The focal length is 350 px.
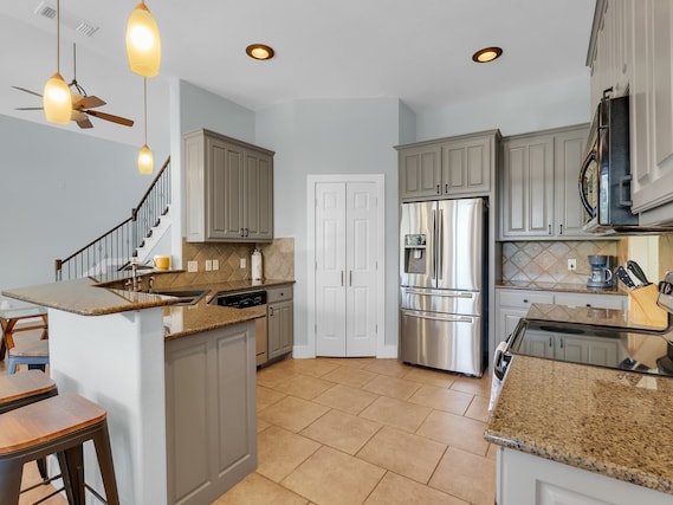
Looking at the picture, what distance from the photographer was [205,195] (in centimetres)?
351

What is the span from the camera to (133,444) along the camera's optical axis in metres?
1.44

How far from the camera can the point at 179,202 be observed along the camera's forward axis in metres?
3.62

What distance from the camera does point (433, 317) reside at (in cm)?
367

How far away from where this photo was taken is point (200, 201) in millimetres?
3531

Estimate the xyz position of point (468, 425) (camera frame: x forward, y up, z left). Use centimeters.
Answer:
(260, -126, -96)

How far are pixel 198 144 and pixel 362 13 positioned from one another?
1969mm

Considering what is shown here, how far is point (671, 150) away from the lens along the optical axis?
0.81 metres

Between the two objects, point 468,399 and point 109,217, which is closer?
point 468,399

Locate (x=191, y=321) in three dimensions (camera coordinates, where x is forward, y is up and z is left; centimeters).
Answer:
(178, -36, 76)

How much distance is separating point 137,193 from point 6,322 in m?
4.75

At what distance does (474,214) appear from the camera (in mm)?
3487

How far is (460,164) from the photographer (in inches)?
145

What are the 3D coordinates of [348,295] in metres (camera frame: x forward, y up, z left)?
(4.12, -0.50, -0.13)

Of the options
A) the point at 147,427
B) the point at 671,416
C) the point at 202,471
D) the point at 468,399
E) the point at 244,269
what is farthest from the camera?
the point at 244,269

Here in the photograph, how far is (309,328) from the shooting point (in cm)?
413

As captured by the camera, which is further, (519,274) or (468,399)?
(519,274)

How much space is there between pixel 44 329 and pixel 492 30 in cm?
540

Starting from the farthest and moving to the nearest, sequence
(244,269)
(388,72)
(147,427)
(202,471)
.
(244,269) → (388,72) → (202,471) → (147,427)

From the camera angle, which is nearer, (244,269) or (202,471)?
(202,471)

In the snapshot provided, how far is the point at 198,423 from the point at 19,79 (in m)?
4.76

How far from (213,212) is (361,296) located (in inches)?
75.0

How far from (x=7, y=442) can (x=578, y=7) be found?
13.2ft
